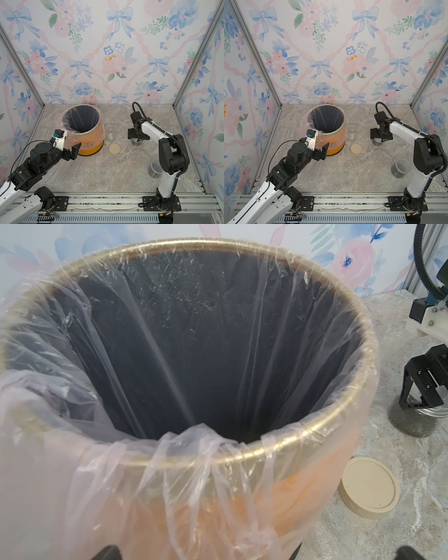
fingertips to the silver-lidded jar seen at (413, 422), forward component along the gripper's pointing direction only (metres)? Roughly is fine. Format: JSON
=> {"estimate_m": 0.31}
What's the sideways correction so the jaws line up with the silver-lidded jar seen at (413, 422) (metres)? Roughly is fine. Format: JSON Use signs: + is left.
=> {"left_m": -0.24}
